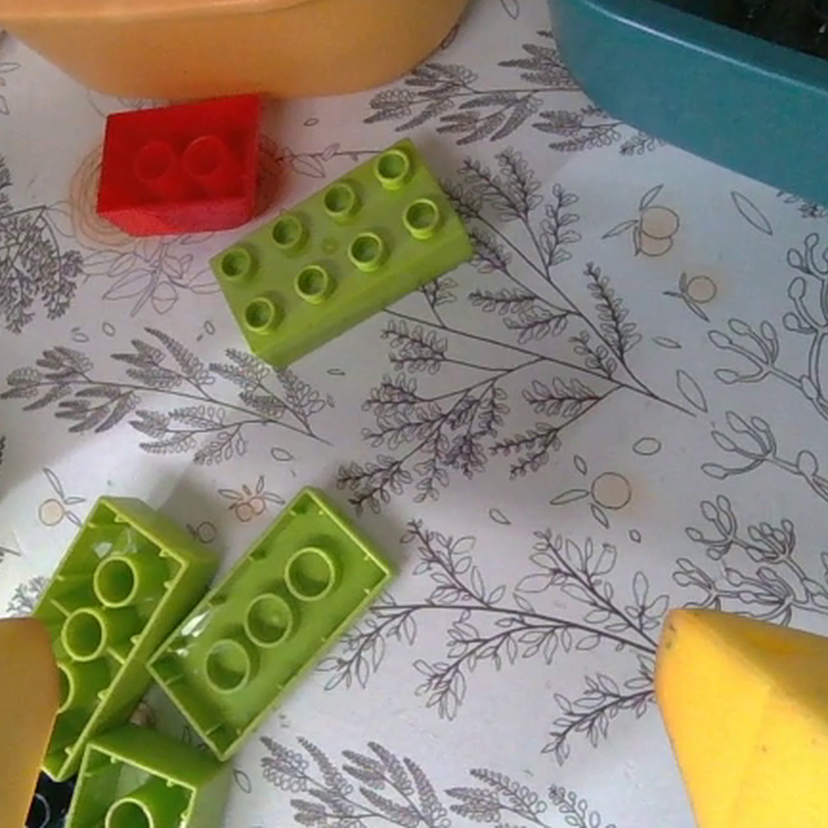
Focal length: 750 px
What is the lateral distance, with direction, from the gripper tips to the orange container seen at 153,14? [inches] Number only. Use signs: + is right. -1.7
How far in front of the end effector tip, along its axis, is the orange container? [inches] Number only. 4.6
how far in front of the tool tip is the lime-green brick seen at 136,570, along the approach
[inches] Number only. 3.2
The lime-green lego seen at 310,574: nearer than 2 inches to the end effector's fingertips? Reply YES or NO. NO
From the camera's perspective on the wrist, up or down to point at the orange container? up
Does the lime-green brick seen at 136,570 lie left or right of the jaws? left
